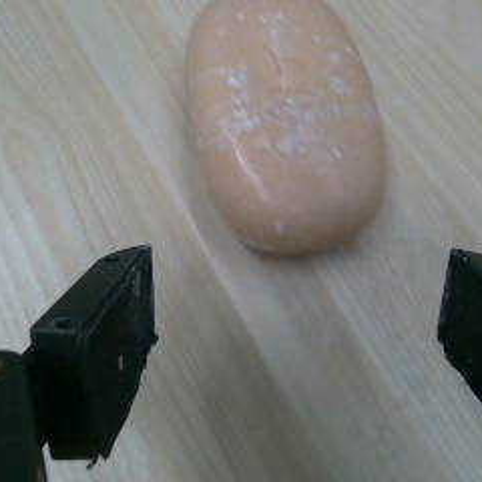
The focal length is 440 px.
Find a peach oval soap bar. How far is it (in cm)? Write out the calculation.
Location: (286, 125)
Edge pixels: (195, 144), (374, 99)
Span in pixels = √((374 - 195)² + (144 - 99)²) = 185 px
Physical span ≈ 5.6 cm
Distance from the camera = focal length × physical span / span in pixels = 440 × 5.6 / 185 = 13.3 cm
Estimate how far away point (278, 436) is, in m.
0.127
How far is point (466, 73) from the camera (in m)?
0.166
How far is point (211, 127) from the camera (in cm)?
12.6
